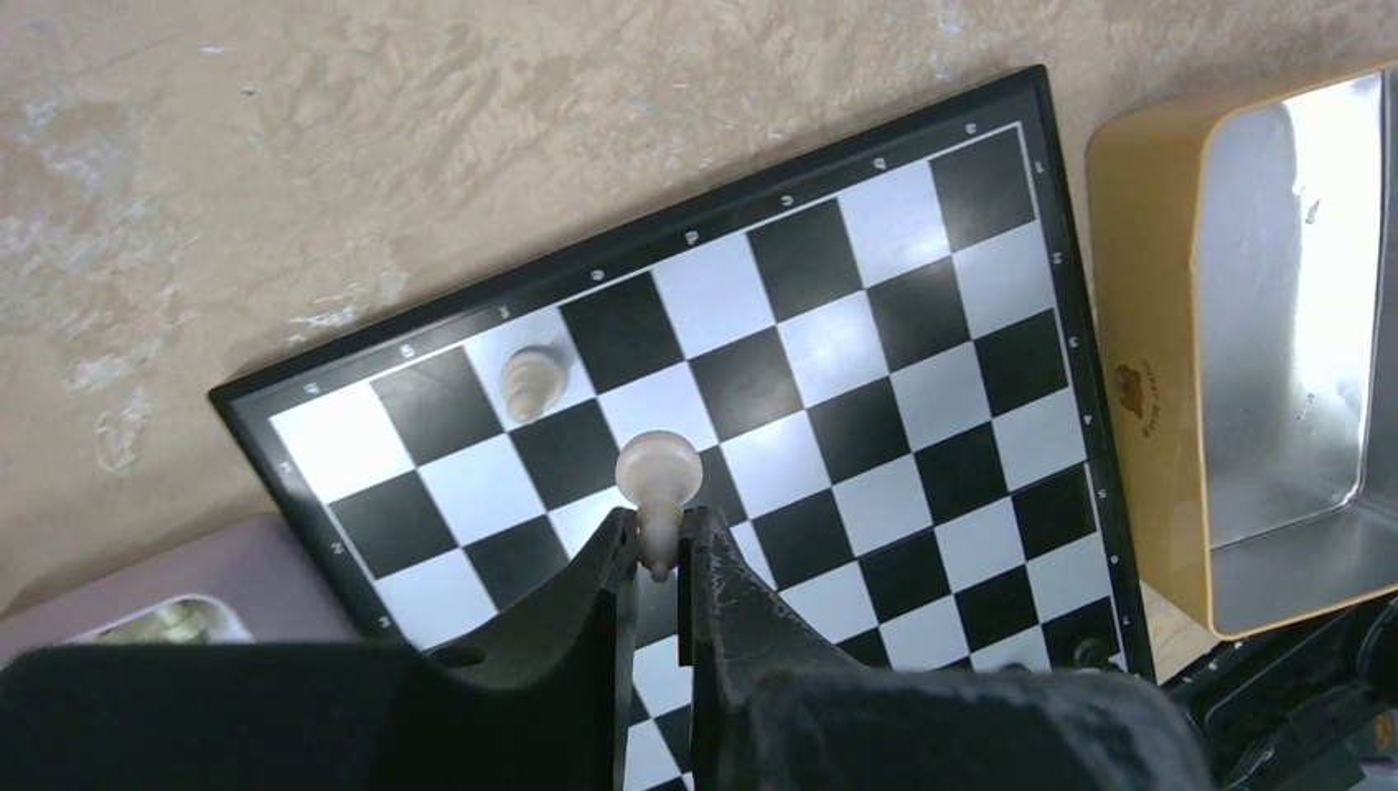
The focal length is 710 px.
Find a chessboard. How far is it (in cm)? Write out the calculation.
Pixel: (828, 320)
Edges: (291, 520), (1098, 371)
Apparent size = √((1098 − 291)² + (520 − 371)²) = 821 px
Physical size ≈ 28.4 cm
Distance from the camera = focal length × physical size / apparent size = 710 × 28.4 / 821 = 24.6 cm
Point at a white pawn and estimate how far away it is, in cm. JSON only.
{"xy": [656, 462], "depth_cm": 15.1}
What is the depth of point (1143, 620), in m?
0.30
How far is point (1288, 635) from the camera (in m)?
0.32
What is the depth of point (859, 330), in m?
0.24
